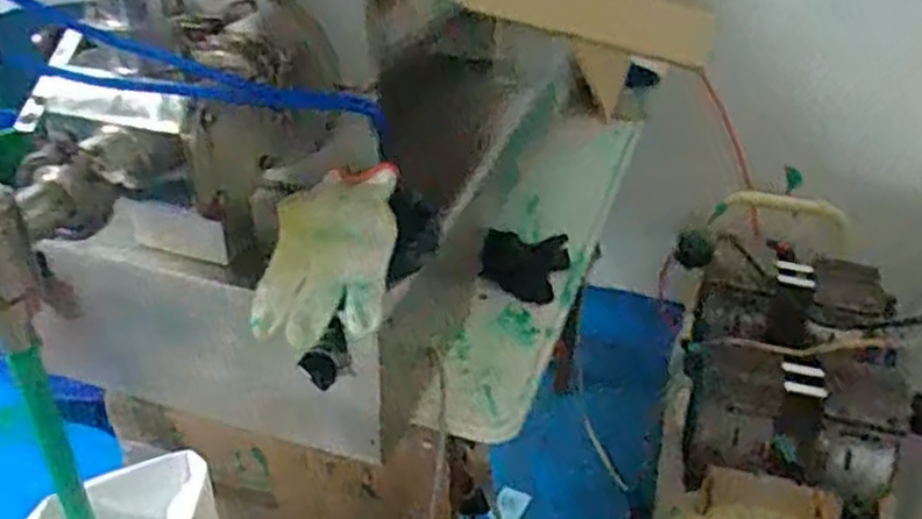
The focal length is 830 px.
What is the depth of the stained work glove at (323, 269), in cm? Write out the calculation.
Opposite edges: (337, 169), (305, 352)
Real size: about 13.7 cm
Size in pixels = sqrt((337 - 305)^2 + (352 - 169)^2) = 186 px
Depth = focal length * real size / size in pixels = 830 * 13.7 / 186 = 61.1 cm
